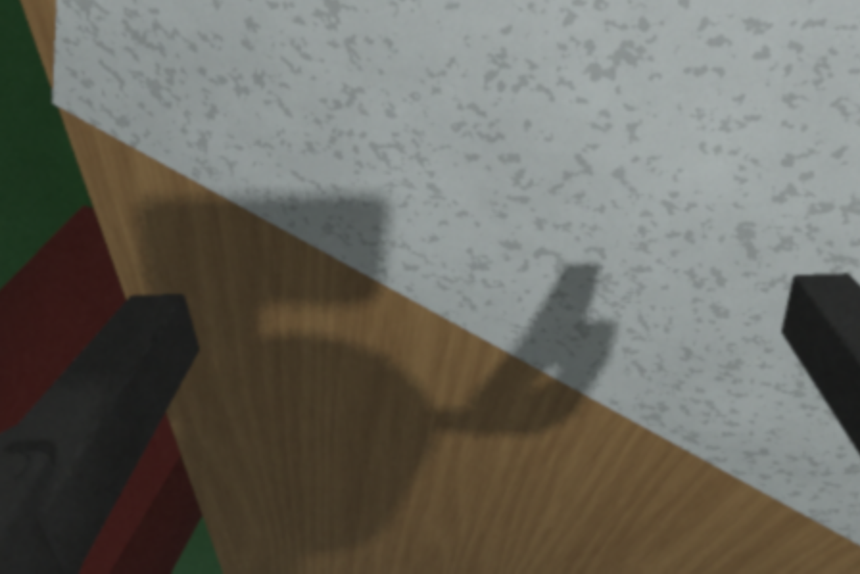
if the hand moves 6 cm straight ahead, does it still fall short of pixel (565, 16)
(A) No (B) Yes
B
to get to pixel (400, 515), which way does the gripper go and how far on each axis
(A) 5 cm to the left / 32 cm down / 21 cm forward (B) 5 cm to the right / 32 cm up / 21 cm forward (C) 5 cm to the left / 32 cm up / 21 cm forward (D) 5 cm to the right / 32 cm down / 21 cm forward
A
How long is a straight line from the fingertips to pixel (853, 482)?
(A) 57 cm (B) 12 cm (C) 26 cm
C
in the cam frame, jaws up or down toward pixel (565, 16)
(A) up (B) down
A
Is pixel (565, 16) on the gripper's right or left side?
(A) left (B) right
B
